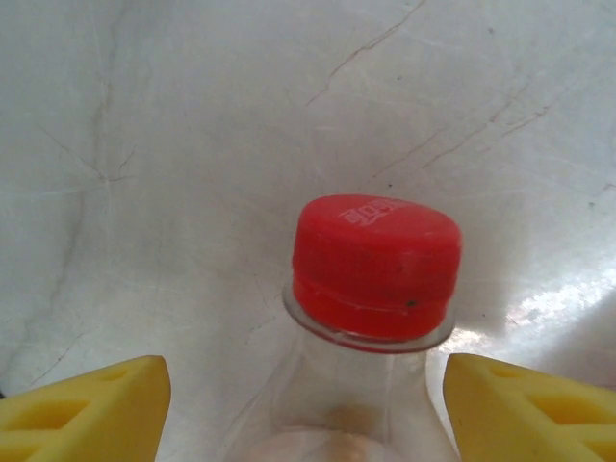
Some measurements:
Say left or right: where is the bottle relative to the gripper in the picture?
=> right
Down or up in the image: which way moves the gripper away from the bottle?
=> down
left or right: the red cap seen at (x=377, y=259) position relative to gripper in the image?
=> right
